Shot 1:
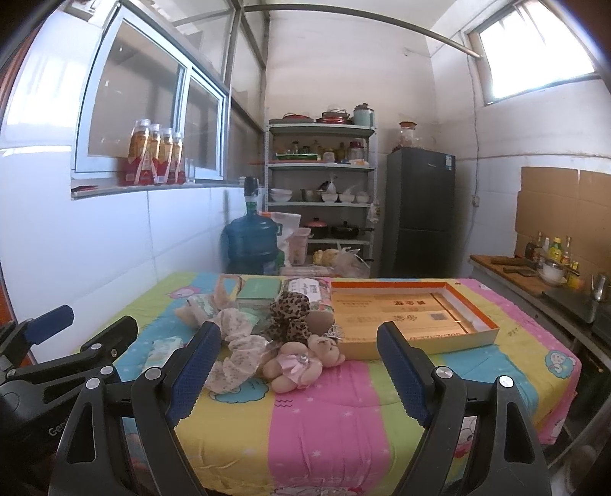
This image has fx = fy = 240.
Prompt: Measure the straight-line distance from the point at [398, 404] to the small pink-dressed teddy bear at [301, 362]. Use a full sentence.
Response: The actual distance between the point at [398, 404] and the small pink-dressed teddy bear at [301, 362] is close to 134 millimeters.

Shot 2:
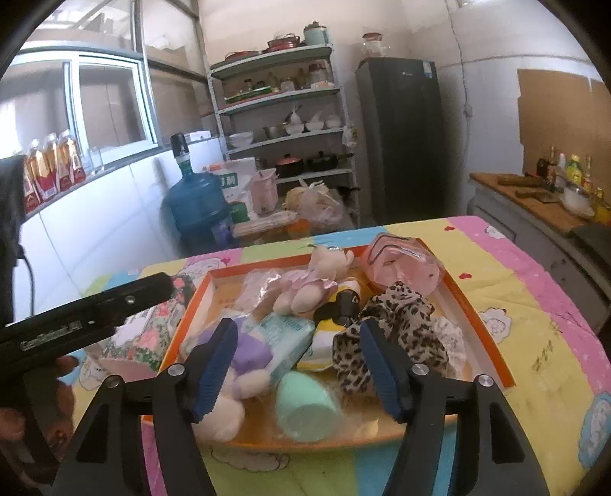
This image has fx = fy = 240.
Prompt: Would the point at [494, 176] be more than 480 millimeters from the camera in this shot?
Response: Yep

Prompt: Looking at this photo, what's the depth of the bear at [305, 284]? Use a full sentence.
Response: The estimated depth of the bear at [305, 284] from the camera is 207 millimeters.

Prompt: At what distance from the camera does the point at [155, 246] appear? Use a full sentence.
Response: The point at [155, 246] appears at a camera distance of 811 millimeters.

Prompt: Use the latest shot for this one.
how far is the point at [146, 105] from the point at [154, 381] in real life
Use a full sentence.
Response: The actual distance between the point at [154, 381] and the point at [146, 105] is close to 1354 millimeters.

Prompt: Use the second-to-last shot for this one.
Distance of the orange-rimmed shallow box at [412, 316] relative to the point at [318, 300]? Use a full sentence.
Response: The straight-line distance between the point at [318, 300] and the orange-rimmed shallow box at [412, 316] is 202 millimeters.

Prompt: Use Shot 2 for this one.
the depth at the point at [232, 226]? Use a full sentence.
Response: From the lens, the point at [232, 226] is about 1038 millimeters away.

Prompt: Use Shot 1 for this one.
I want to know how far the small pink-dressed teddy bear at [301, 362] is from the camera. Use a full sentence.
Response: Judging by eye, the small pink-dressed teddy bear at [301, 362] is 279 millimeters from the camera.

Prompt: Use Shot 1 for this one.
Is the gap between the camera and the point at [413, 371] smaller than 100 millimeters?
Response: Yep

